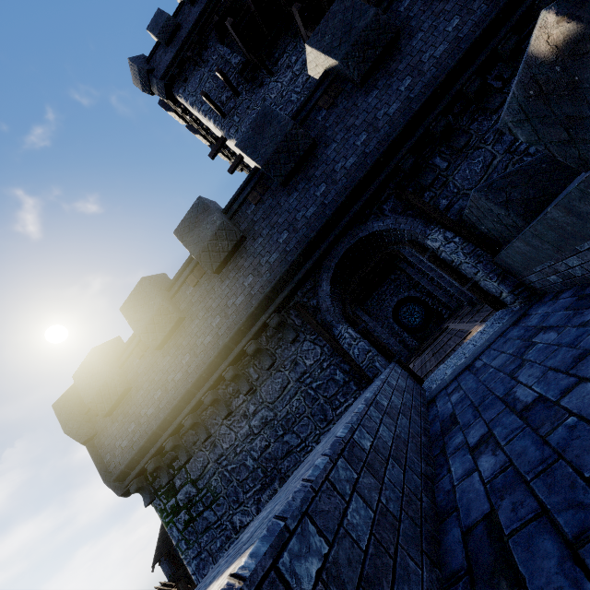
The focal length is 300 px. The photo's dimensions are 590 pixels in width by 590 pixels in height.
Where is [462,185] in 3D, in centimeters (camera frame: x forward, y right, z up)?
(660, 374, 244)

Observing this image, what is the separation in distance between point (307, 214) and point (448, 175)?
3.34 meters

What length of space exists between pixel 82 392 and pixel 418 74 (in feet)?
42.2

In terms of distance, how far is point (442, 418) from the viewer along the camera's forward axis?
454cm

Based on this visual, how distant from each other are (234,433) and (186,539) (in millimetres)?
3542

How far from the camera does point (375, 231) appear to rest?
23.7ft

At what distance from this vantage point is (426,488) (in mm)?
2777

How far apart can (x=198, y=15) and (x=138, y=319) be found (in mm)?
17672

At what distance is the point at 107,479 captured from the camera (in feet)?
30.2

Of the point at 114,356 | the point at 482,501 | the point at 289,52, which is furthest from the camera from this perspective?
the point at 289,52

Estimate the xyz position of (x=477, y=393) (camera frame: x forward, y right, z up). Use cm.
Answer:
(410, 253, -137)

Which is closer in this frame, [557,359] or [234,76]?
[557,359]

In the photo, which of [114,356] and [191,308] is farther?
[114,356]

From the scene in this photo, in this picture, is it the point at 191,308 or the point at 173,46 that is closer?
the point at 191,308

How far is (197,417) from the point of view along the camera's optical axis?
8.72m

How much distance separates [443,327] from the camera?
1959 centimetres

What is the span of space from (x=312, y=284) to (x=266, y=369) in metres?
2.56

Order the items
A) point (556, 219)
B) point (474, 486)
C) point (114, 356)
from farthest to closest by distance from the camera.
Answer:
point (114, 356) → point (556, 219) → point (474, 486)

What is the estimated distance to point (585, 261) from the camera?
3.66m

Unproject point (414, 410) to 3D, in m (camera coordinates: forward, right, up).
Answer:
(4.82, 1.95, -1.89)

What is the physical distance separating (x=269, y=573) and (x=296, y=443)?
22.7 feet

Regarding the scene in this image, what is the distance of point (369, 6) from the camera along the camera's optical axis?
22.3 feet

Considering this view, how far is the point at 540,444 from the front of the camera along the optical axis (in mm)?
2150
